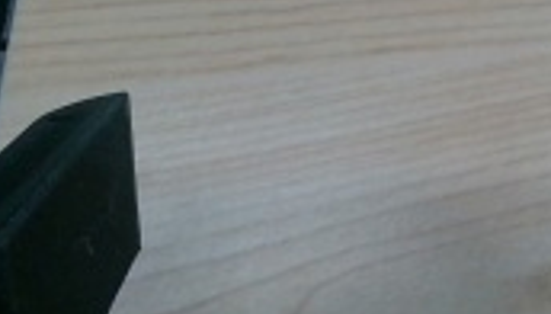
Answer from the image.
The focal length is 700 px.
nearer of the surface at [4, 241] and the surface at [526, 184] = the surface at [4, 241]
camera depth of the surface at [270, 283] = 12.4 cm
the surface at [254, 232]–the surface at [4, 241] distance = 6.6 cm
